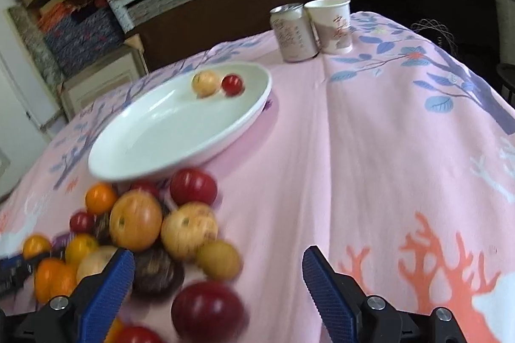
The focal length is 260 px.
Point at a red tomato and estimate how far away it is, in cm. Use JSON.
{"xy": [190, 184], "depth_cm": 20.3}
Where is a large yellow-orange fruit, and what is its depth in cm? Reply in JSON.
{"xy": [136, 216], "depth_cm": 17.3}
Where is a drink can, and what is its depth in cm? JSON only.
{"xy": [289, 21], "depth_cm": 33.0}
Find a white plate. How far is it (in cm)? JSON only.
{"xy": [169, 130], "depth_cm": 34.5}
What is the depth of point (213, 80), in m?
0.365
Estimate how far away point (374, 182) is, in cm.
16.4
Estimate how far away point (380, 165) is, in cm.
17.0
